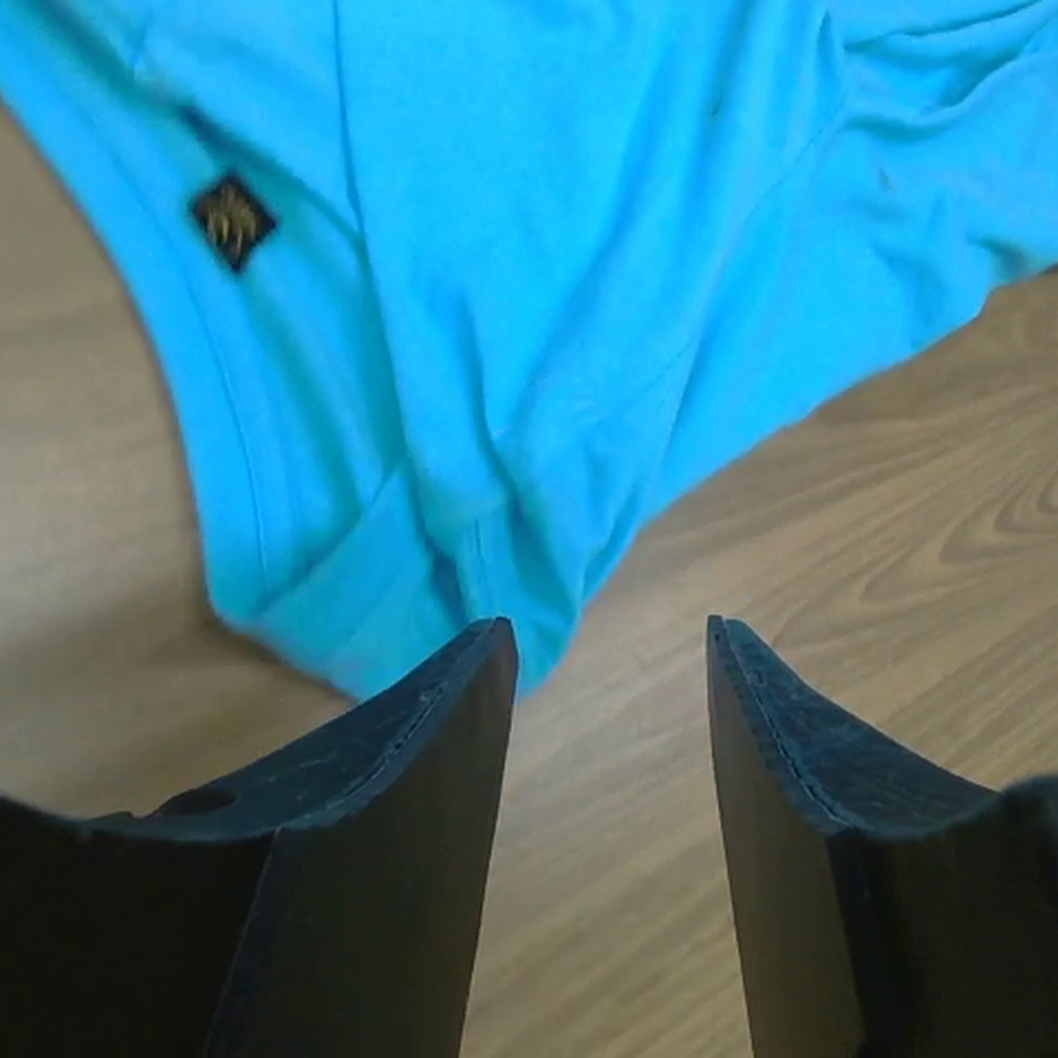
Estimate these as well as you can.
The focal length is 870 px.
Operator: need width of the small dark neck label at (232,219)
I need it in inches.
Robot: Probably around 0.6 inches.
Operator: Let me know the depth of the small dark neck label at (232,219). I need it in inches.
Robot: I'd say 7.8 inches.
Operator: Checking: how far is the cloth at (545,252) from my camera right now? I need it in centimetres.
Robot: Somewhere near 23.5 centimetres.
